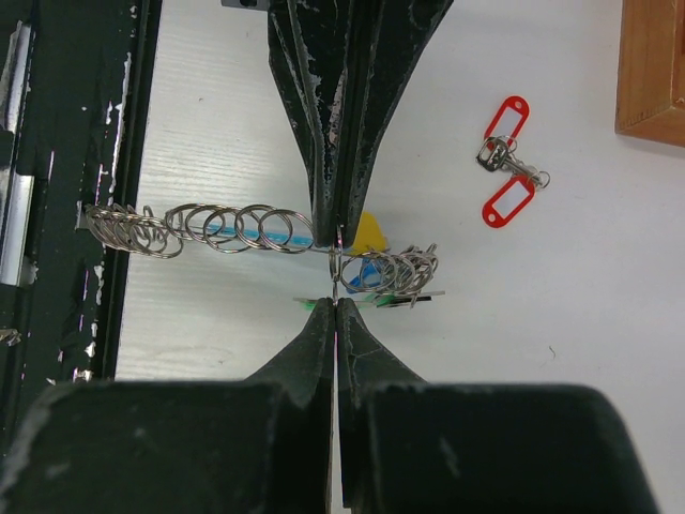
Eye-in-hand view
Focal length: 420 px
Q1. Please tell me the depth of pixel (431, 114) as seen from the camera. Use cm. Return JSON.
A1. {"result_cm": 31}

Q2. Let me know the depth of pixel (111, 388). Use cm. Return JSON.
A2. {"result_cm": 3}

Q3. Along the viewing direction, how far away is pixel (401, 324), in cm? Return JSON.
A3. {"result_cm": 30}

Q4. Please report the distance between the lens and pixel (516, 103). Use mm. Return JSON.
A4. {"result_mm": 325}

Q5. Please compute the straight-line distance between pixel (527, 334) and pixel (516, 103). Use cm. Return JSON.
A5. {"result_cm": 18}

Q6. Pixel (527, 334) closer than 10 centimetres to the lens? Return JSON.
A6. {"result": false}

